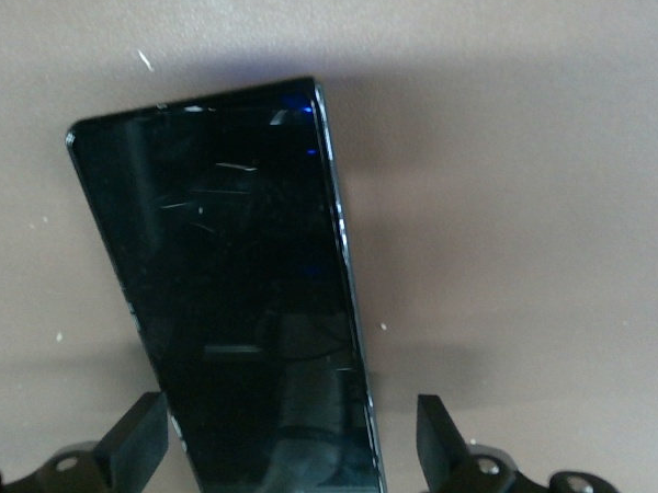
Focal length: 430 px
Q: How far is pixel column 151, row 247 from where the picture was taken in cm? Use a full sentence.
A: From where the picture was taken, pixel column 151, row 247 is about 12.1 centimetres away.
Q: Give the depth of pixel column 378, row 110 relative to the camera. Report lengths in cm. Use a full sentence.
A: Seen from the camera, pixel column 378, row 110 lies at a depth of 12.4 centimetres.
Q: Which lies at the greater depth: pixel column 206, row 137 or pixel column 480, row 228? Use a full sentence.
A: Checking pixel column 206, row 137 against pixel column 480, row 228, the farther from the camera turns out to be pixel column 480, row 228.
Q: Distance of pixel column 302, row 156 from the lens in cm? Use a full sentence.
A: Pixel column 302, row 156 lies at roughly 11.2 centimetres from the camera.
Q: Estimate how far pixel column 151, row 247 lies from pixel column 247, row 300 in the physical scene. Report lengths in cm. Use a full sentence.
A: Measured point to point, pixel column 247, row 300 and pixel column 151, row 247 are 3.2 centimetres apart.
